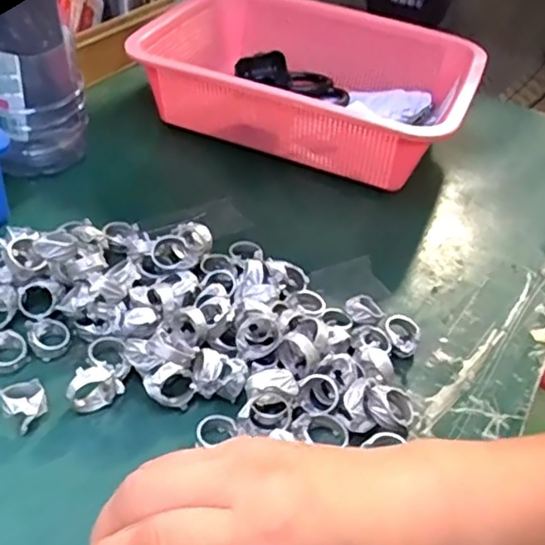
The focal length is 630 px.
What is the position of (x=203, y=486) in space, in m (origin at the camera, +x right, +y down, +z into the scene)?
(-0.023, 0.070, 0.207)

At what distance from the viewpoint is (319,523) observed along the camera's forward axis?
0.202m

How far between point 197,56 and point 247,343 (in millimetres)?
379

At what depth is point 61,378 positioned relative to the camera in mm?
371

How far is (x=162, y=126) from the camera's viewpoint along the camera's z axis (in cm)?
59.2

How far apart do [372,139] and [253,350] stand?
21.8 centimetres

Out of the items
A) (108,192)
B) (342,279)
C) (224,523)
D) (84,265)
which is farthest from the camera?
(108,192)

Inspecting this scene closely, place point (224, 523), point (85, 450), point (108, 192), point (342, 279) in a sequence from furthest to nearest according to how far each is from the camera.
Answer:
point (108, 192), point (342, 279), point (85, 450), point (224, 523)

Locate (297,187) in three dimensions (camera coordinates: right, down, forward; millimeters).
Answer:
(22, -75, 549)

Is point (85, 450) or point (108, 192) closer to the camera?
point (85, 450)

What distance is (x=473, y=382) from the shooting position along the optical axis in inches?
15.98

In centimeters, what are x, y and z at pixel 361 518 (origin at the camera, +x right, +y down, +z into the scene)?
(3.0, 8.2, 21.2)

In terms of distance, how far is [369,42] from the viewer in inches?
25.82

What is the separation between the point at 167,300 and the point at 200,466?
0.199 m

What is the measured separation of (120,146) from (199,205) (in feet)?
0.355

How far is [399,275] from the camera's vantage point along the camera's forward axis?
0.478 metres

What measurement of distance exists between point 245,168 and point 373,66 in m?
0.211

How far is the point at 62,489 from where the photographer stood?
0.330 meters

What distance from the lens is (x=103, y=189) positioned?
0.534 meters

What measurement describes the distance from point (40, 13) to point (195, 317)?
0.291 m

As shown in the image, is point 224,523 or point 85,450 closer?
point 224,523

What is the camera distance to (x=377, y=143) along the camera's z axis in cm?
50.6

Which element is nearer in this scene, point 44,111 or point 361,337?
point 361,337
